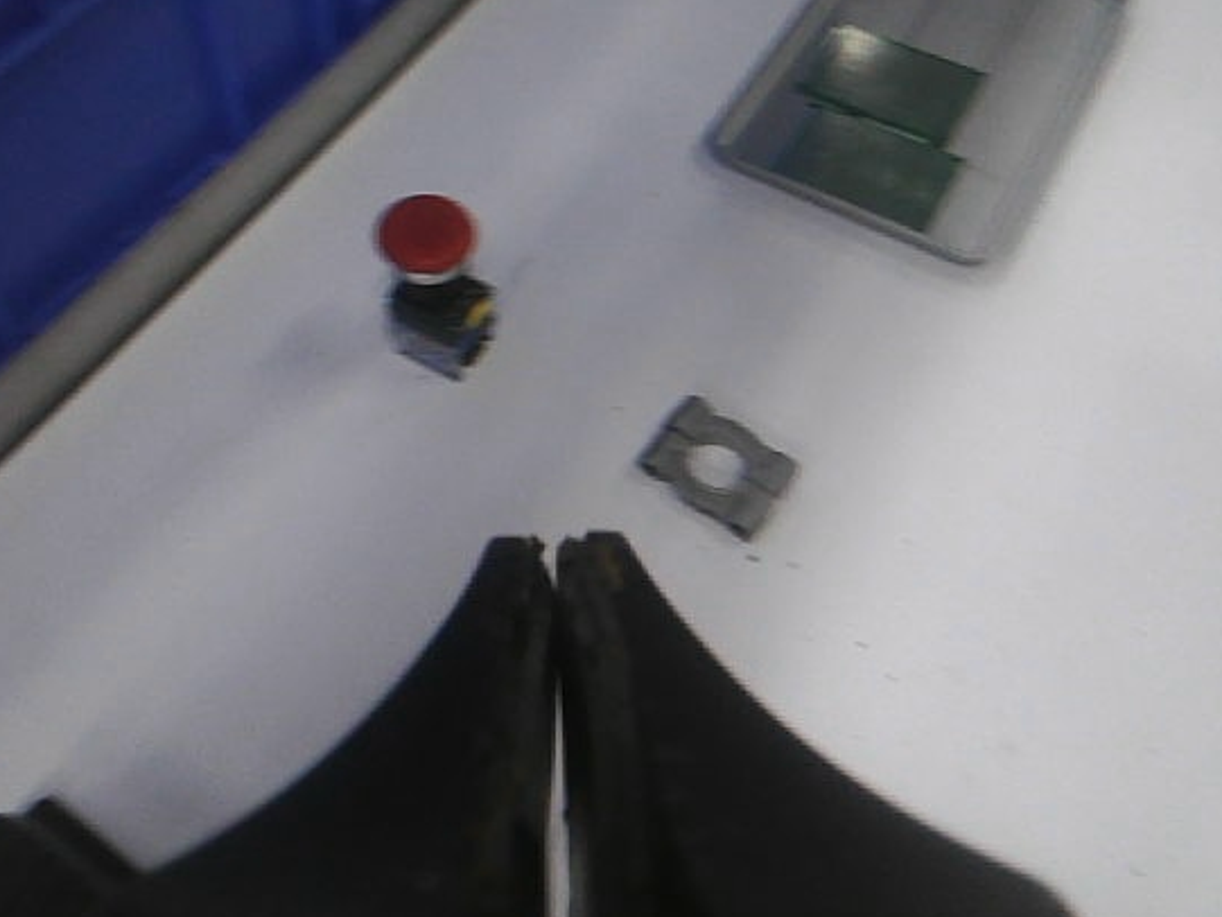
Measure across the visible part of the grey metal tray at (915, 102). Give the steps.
True size ~ 15.5 cm
Edge pixels: (799, 15), (1062, 140)
Size in the image = sqrt((1062 - 799)**2 + (140 - 15)**2) = 291 px
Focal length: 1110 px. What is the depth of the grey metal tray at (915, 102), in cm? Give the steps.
Depth = focal length * true size / size in the image = 1110 * 15.5 / 291 = 59.1 cm
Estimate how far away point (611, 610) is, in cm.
9.6
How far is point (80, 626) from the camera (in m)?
0.404
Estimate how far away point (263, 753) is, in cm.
38.0
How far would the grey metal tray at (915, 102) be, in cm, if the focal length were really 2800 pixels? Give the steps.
Depth = focal length * true size / size in the image = 2800 * 15.5 / 291 = 149.1 cm
